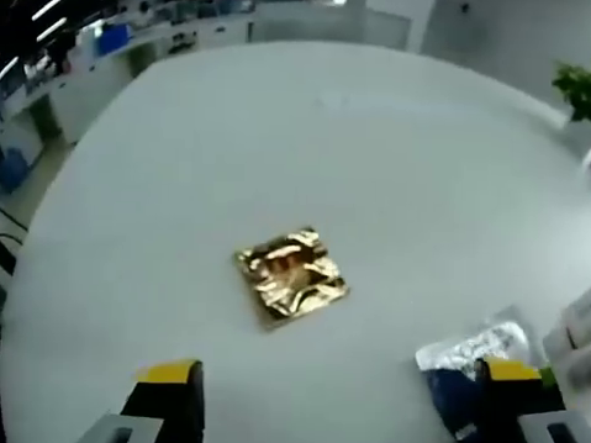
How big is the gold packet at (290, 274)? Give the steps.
Physical size ~ 5.8 cm
Opposite edges: (253, 292), (328, 257)
Size in pixels = sqrt((328 - 253)**2 + (292 - 257)**2) = 83 px
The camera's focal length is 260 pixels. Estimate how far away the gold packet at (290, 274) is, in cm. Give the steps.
Distance = focal length * physical size / size in pixels = 260 * 5.8 / 83 = 18.2 cm
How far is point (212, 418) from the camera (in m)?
0.117
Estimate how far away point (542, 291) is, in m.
0.192
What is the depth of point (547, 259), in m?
0.217
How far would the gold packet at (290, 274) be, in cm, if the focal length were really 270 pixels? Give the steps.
Distance = focal length * physical size / size in pixels = 270 * 5.8 / 83 = 18.9 cm
